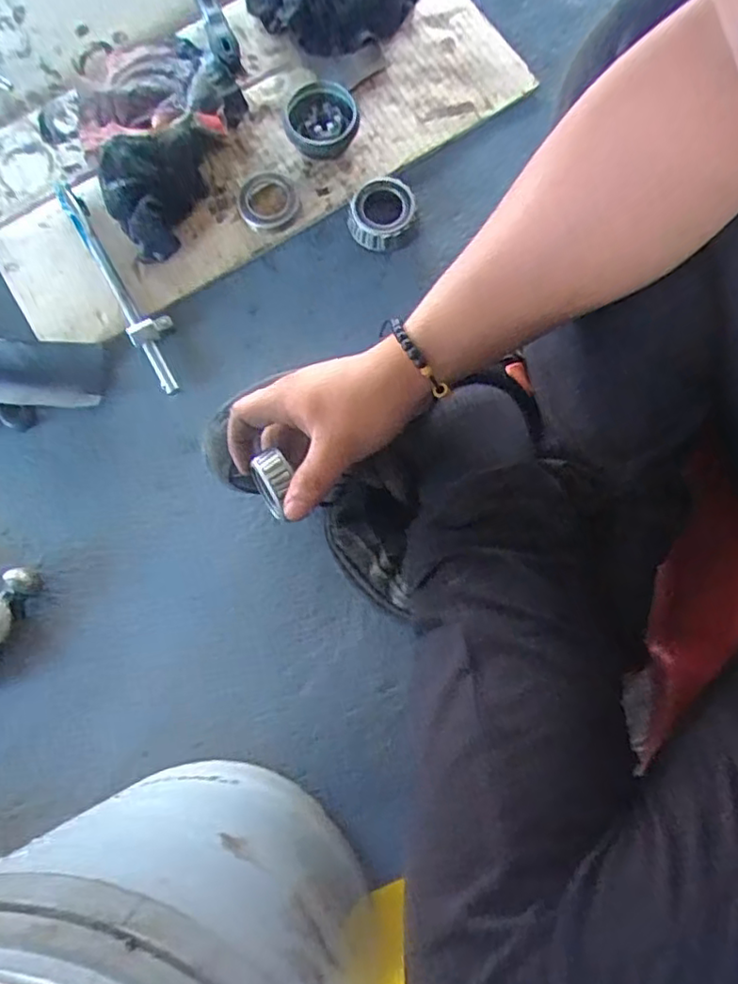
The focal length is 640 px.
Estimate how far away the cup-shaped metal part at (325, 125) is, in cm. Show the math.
Edges: (322, 80), (322, 160)
Real span ≈ 7.9 cm
Span in the image = 160 − 80 = 80 px
Distance = focal length × real span ÷ span in the image = 640 × 7.9 ÷ 80 = 63.2 cm
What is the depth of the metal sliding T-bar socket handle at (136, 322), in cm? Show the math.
Edges: (56, 197), (177, 384)
Real span ≈ 21.4 cm
Span in the image = √((177 − 56)² + (384 − 197)²) = 223 px
Distance = focal length × real span ÷ span in the image = 640 × 21.4 ÷ 223 = 61.4 cm
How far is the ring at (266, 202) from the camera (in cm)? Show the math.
Edges: (237, 203), (301, 203)
Real span ≈ 6.3 cm
Span in the image = 301 − 237 = 64 px
Distance = focal length × real span ÷ span in the image = 640 × 6.3 ÷ 64 = 63.0 cm
